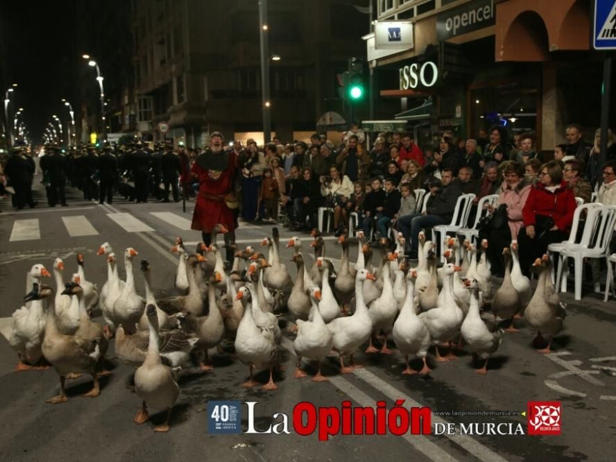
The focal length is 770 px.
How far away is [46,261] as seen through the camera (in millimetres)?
13716

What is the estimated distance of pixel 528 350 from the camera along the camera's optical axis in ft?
25.1

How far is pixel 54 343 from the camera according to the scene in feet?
21.0

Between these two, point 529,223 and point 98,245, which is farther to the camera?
point 98,245

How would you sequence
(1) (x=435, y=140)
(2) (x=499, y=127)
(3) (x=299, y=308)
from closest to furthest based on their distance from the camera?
1. (3) (x=299, y=308)
2. (2) (x=499, y=127)
3. (1) (x=435, y=140)

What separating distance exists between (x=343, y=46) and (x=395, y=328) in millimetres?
46515

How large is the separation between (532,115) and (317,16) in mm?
34573

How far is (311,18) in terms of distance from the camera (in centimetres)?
5200

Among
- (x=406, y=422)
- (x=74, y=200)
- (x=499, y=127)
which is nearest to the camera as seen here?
(x=406, y=422)

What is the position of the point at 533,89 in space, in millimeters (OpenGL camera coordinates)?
(5521, 3452, -18791)

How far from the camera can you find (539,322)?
754 cm

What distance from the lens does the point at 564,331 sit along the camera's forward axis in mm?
8349

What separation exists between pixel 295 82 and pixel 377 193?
39677 millimetres

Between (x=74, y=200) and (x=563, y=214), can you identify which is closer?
(x=563, y=214)

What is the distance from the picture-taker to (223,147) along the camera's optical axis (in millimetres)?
11163

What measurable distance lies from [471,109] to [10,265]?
13.9 m

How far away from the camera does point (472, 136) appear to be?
22473 millimetres

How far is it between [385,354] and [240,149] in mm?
10640

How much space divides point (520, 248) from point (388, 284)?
3961mm

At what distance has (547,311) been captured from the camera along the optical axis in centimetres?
751

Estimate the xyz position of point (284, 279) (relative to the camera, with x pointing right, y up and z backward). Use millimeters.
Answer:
(-293, -590, -9389)

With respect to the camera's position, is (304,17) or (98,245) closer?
(98,245)

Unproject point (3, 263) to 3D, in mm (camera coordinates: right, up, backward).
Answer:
(-5505, -595, -13804)
